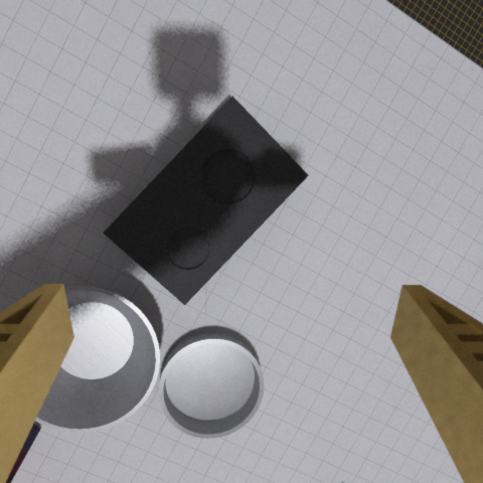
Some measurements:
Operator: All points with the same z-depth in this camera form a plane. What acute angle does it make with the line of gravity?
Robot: 78°
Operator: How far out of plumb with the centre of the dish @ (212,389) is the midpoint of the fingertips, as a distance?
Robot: 5.2 inches
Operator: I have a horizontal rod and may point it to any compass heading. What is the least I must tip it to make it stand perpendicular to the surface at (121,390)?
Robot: 31°
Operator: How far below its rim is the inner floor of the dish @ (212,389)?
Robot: 0.7 inches
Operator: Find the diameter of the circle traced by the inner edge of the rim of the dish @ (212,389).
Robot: 3.0 inches
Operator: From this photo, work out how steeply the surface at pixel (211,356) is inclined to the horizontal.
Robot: 0°
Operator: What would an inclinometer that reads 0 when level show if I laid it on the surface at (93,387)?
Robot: 53°
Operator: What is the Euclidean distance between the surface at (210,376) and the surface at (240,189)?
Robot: 6.2 inches
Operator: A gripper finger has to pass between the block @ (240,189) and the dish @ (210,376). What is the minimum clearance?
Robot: 1.3 inches
